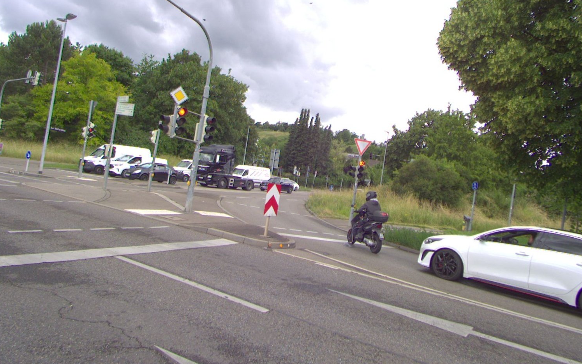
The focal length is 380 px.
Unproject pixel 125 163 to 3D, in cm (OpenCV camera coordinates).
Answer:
(-1293, -141, 3025)

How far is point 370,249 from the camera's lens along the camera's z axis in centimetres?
1115

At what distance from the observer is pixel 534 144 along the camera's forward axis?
11.1m

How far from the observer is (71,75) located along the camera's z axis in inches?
1868

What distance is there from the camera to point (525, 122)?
9.58 meters

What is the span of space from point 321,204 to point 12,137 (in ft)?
138

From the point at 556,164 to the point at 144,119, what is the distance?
52.7 meters

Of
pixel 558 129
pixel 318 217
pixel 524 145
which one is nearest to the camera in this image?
pixel 558 129

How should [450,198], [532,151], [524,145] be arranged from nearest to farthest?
[524,145], [532,151], [450,198]

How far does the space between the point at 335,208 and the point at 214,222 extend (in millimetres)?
12883

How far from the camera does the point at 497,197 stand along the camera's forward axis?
28.3 meters

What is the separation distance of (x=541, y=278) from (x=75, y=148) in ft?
162

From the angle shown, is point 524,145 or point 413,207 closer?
point 524,145

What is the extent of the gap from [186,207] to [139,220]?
420cm

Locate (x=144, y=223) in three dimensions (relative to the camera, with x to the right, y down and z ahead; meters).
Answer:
(-3.60, 0.97, 9.50)

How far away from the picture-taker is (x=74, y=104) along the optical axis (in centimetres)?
4672

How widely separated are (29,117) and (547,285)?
5398 centimetres

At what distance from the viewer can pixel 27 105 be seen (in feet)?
147

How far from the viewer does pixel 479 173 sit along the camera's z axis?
1250 inches

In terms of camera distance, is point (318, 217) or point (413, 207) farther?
point (413, 207)

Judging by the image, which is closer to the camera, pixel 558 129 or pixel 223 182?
pixel 558 129

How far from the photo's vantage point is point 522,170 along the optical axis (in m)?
11.9

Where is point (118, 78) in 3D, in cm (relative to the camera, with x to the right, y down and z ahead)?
(-2785, -1611, 6225)
